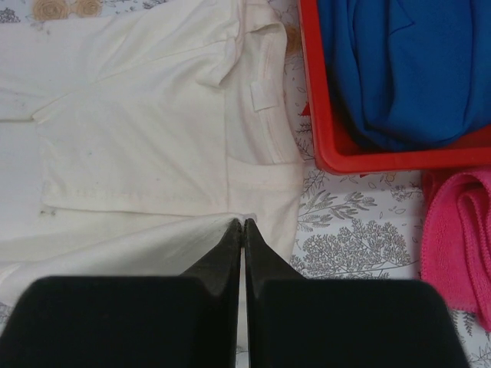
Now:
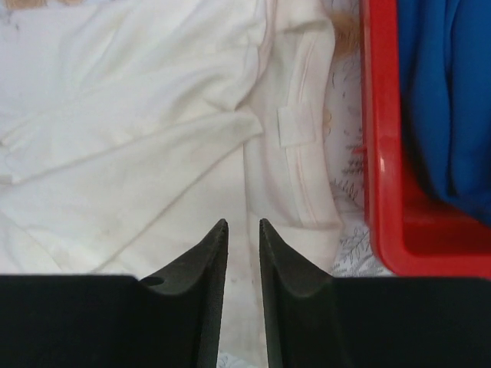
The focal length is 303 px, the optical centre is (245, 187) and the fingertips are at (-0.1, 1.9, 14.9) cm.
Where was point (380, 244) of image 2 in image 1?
[321, 153]
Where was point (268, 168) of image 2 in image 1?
[247, 126]
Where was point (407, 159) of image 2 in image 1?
[339, 114]
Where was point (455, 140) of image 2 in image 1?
[363, 91]
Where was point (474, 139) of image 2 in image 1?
[374, 89]
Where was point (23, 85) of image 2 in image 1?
[51, 73]
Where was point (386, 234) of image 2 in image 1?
[324, 145]
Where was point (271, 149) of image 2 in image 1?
[247, 113]
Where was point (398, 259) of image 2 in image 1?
[335, 160]
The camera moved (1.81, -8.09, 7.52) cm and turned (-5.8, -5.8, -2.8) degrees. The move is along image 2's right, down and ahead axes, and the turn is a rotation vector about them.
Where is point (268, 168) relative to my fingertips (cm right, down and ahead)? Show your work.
Match in image 1: (247, 126)
Lens distortion: small
Without the rotation = (247, 126) rotated by (5.8, 5.8, 2.8) degrees = (282, 94)
Shift in y = 94 - 168 = -74 px
Pixels from centre = 94 - 187 = -93 px
Depth = (focal length * move down - pixels from centre * move ahead) / shift = (303 * (-8.09) - (-93) * 7.52) / (-74) = (-2451.27 - (-699.36)) / (-74) = -1751.91 / (-74) = 23.7 cm
Right of the camera = (x - centre x) * depth / focal length = (268 - 245) * 23.7 / 303 = 1.8 cm
Down from the camera = (y - centre y) * depth / focal length = (168 - 187) * 23.7 / 303 = -1.5 cm
Offset = (right, down, depth) - fingertips = (1.8, -1.5, 23.7) - (-0.1, 1.9, 14.9) = (1.9, -3.4, 8.8) cm
Would closing now pinch that exact spot? no
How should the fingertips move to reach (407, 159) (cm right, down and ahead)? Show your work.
Match in image 1: (339, 114)
Lens distortion: small
Without the rotation = (339, 114) rotated by (5.8, 5.8, 2.8) degrees = (382, 83)
Shift in y = 83 - 159 = -76 px
Pixels from centre = 83 - 187 = -104 px
Depth = (focal length * move down - pixels from centre * move ahead) / shift = (303 * (-8.09) - (-104) * 7.52) / (-76) = (-2451.27 - (-782.08)) / (-76) = -1669.19 / (-76) = 22.0 cm
Right of the camera = (x - centre x) * depth / focal length = (407 - 245) * 22.0 / 303 = 11.8 cm
Down from the camera = (y - centre y) * depth / focal length = (159 - 187) * 22.0 / 303 = -2.0 cm
Offset = (right, down, depth) - fingertips = (11.8, -2.0, 22.0) - (-0.1, 1.9, 14.9) = (11.9, -3.9, 7.1) cm
Would closing now pinch that exact spot? no
